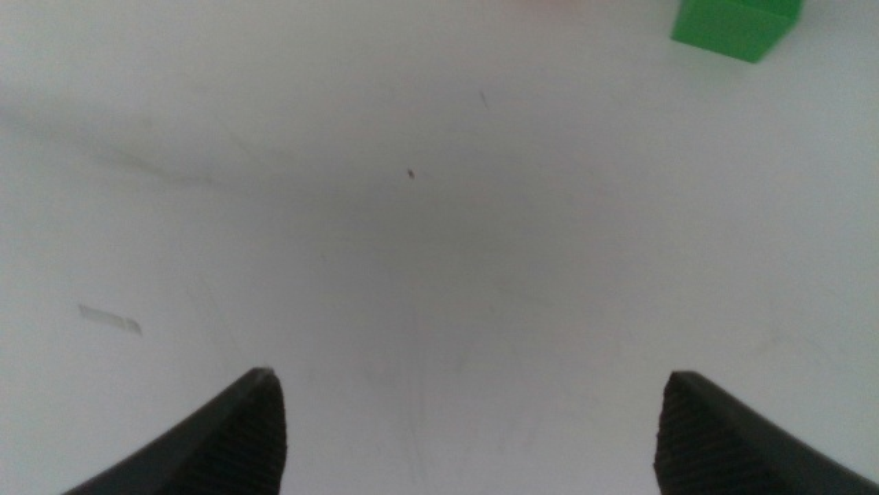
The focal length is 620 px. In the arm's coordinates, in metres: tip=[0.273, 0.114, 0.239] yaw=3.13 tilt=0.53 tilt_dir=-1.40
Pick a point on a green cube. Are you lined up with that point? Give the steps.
Green cube: pixel (736, 28)
Going straight down, the gripper lands at: (497, 375)
Error right in the image ≈ 0.127 m
Error up in the image ≈ 0.182 m
Image right, in the arm's axes = (cos(yaw), sin(yaw)) = (cos(3.13), sin(3.13)) = (-1.000, 0.012)
Image up, in the arm's axes = (-sin(yaw), cos(yaw)) = (-0.012, -1.000)
Move = error right × image right + error up × image up = 0.127 × (-1.000, 0.012) + 0.182 × (-0.012, -1.000) = (-0.129, -0.180) m
Target = tip + move = (0.273, 0.114) + (-0.129, -0.180) = (0.144, -0.066) m
Length of the move = √((-0.129)² + (-0.180)²) = 0.221 m
Lined up (within 0.02 m)? 0.221 ≥ 0.02, so no
